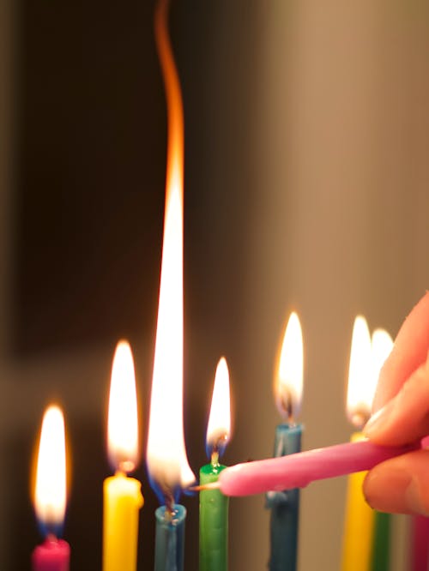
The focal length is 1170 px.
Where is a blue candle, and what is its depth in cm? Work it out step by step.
Position in the image: (285, 507)
Edges: (281, 570), (288, 424)
Span in the image = sqrt((288 - 281)**2 + (570 - 424)**2) = 146 px
Physical span ~ 4.5 cm
Distance = focal length * physical span / span in the image = 1170 * 4.5 / 146 = 36.1 cm
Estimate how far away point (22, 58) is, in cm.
47.8
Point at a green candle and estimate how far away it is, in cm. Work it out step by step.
Position in the image: (210, 474)
Edges: (212, 570), (222, 357)
Span in the image = sqrt((222 - 212)**2 + (570 - 357)**2) = 213 px
Physical span ~ 6.1 cm
Distance = focal length * physical span / span in the image = 1170 * 6.1 / 213 = 33.5 cm
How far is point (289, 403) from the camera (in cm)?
37.6
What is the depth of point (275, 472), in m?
0.303
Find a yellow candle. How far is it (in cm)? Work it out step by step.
Position in the image: (123, 463)
Edges: (120, 569), (123, 341)
Span in the image = sqrt((123 - 120)**2 + (569 - 341)**2) = 228 px
Physical span ~ 6.3 cm
Distance = focal length * physical span / span in the image = 1170 * 6.3 / 228 = 32.3 cm
